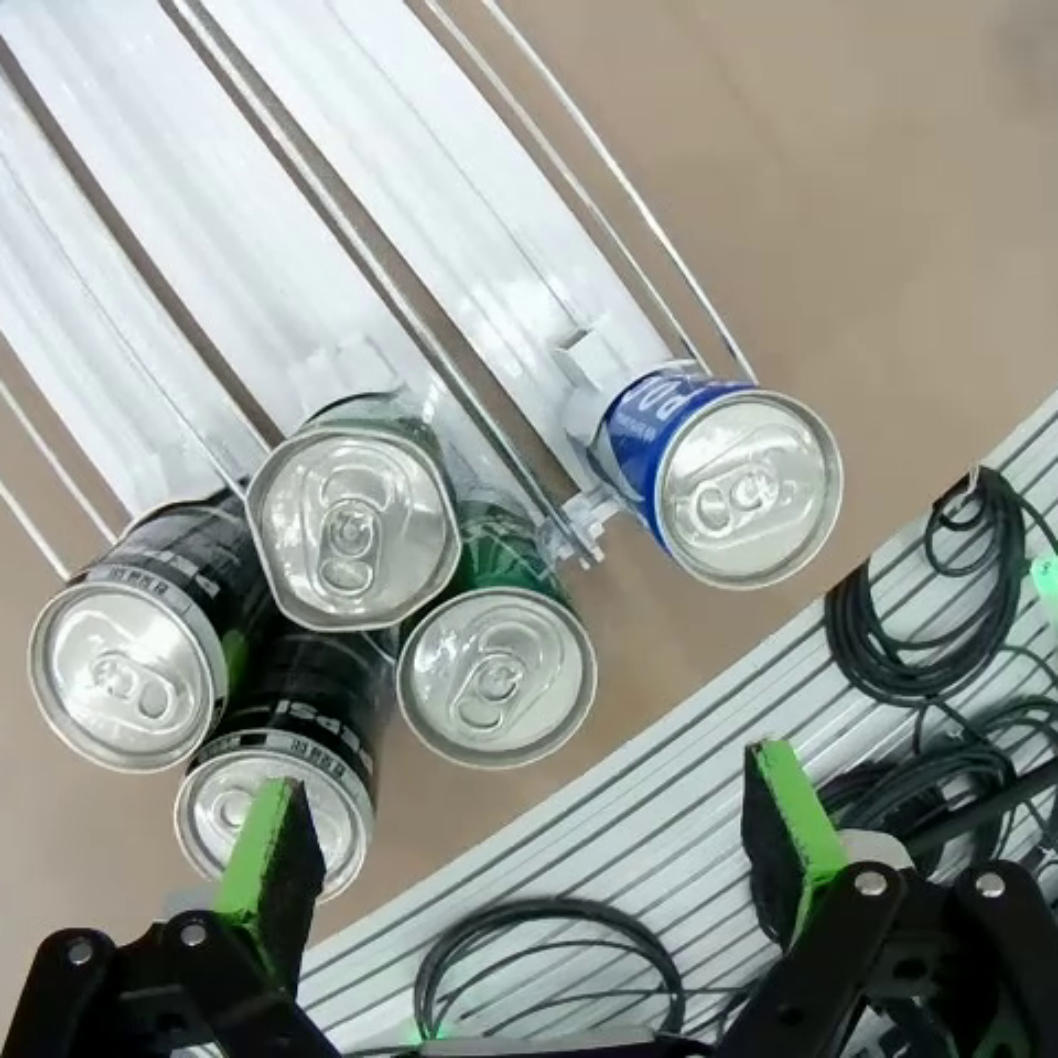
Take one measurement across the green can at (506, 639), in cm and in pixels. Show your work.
Physical size ≈ 4.6 cm
Endpoints: (430, 608), (595, 675)
Apparent size = sqrt((595 - 430)^2 + (675 - 608)^2) = 178 px
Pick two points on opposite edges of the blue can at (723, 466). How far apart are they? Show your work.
Physical size ≈ 4.9 cm
Endpoints: (655, 535), (791, 400)
Apparent size = sqrt((791 - 655)^2 + (535 - 400)^2) = 192 px
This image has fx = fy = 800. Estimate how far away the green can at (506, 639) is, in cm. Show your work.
Depth = focal length * physical size / apparent size = 800 * 4.6 / 178 = 20.7 cm
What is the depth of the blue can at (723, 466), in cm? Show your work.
Depth = focal length * physical size / apparent size = 800 * 4.9 / 192 = 20.4 cm
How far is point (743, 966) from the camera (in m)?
0.607
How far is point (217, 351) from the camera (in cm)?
29.3
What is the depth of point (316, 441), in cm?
17.8
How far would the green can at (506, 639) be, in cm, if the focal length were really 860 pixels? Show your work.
Depth = focal length * physical size / apparent size = 860 * 4.6 / 178 = 22.2 cm
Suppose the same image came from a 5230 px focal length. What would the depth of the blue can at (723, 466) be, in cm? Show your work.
Depth = focal length * physical size / apparent size = 5230 * 4.9 / 192 = 133.5 cm
